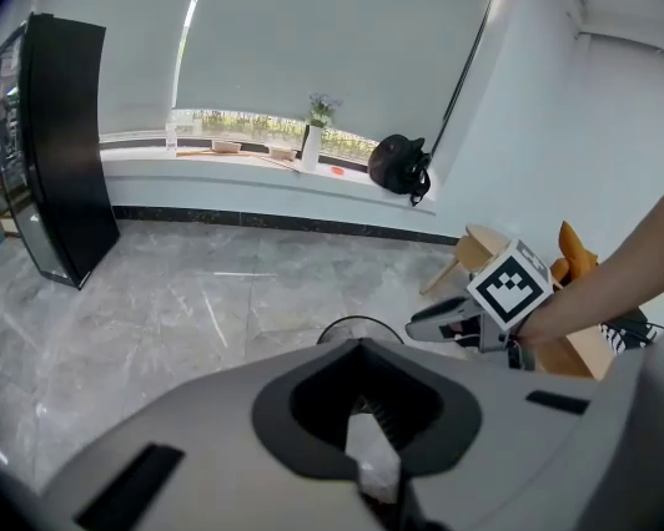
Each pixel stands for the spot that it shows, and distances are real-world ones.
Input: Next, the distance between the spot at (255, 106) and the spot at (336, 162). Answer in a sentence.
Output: The distance is about 64cm.
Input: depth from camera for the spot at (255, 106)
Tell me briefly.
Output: Roughly 84cm.
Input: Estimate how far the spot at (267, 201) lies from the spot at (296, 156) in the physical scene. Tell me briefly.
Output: roughly 39cm
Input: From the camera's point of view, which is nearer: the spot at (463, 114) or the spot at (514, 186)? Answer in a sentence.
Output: The spot at (463, 114) is in front.
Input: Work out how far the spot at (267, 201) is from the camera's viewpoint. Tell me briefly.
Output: About 105cm from the camera.
